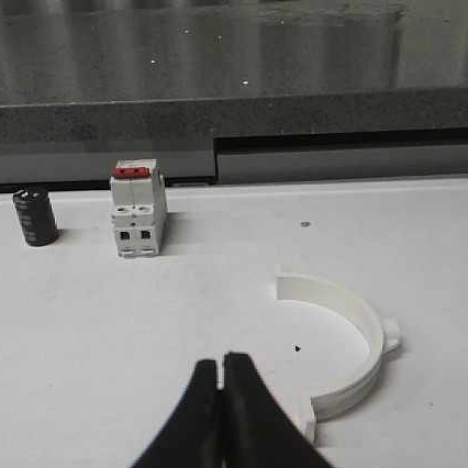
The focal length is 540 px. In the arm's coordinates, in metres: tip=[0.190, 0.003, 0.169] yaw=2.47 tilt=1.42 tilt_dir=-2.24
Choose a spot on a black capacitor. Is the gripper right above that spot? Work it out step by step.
Black capacitor: at (32, 203)
Going straight down, the gripper lands: below the image
Offset right in the image ≈ -0.171 m
Offset up in the image ≈ 0.341 m
Image right, in the arm's axes = (cos(yaw), sin(yaw)) = (cos(2.47), sin(2.47)) = (-0.783, 0.622)
Image up, in the arm's axes = (-sin(yaw), cos(yaw)) = (-0.622, -0.783)
Move = offset right · image right + offset up · image up = -0.171 · (-0.783, 0.622) + 0.341 · (-0.622, -0.783) = (-0.078, -0.373) m
Goal = tip + move = (0.190, 0.003) + (-0.078, -0.373) = (0.112, -0.370) m
Length of the move = √((-0.078)² + (-0.373)²) = 0.381 m
Lined up (within 0.02 m)? 0.381 ≥ 0.02, so no
